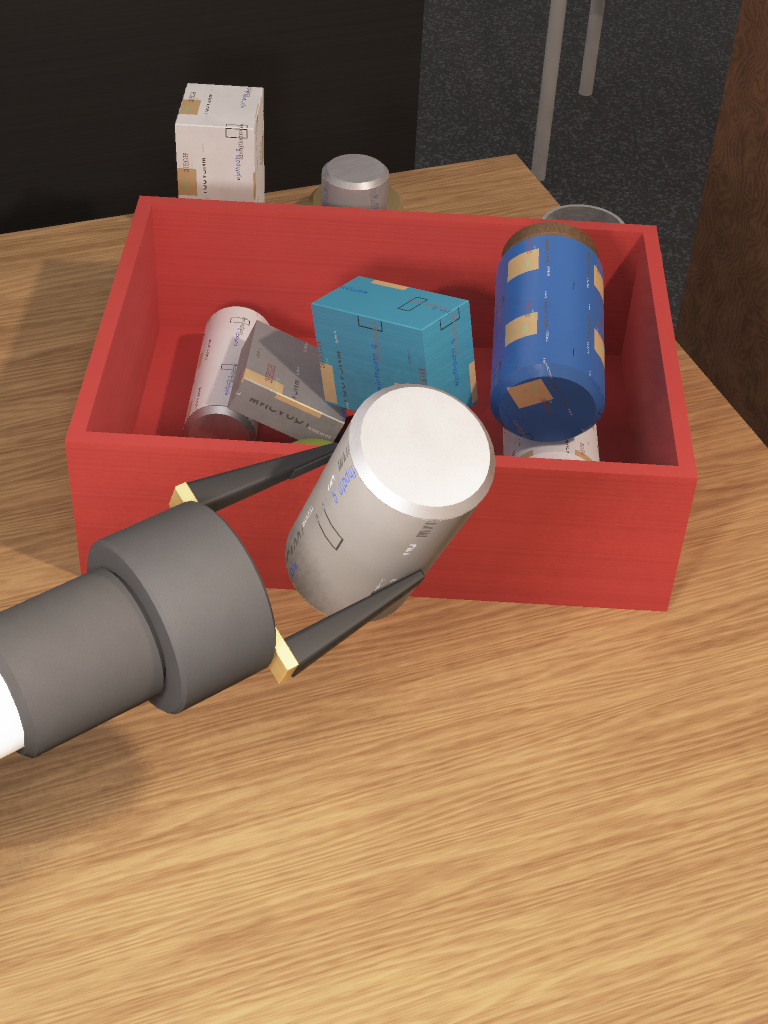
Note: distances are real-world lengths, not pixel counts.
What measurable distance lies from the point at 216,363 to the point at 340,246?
0.475ft

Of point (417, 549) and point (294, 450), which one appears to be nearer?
point (417, 549)

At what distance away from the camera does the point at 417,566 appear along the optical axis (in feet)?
2.30

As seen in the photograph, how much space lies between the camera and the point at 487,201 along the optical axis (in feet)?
4.79

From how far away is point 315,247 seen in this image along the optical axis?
122.4 centimetres

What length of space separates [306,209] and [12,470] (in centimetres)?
29.9

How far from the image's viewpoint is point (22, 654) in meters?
0.61

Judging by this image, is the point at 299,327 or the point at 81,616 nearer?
the point at 81,616

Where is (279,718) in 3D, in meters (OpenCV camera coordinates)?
(-0.066, 0.130, 0.983)

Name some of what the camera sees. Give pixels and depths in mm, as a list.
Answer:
- can (389, 496): 652 mm

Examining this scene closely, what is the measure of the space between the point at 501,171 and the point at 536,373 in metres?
0.53

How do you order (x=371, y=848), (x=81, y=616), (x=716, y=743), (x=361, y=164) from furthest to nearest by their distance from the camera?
1. (x=361, y=164)
2. (x=716, y=743)
3. (x=371, y=848)
4. (x=81, y=616)

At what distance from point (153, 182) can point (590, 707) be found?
95.0 cm

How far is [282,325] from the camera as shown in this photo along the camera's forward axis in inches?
50.19

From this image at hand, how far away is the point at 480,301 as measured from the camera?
1.25 m

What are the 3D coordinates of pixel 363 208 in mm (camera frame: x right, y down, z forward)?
(-16, -237, 1224)

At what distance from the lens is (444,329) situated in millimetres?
1036

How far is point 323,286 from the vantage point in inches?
49.13
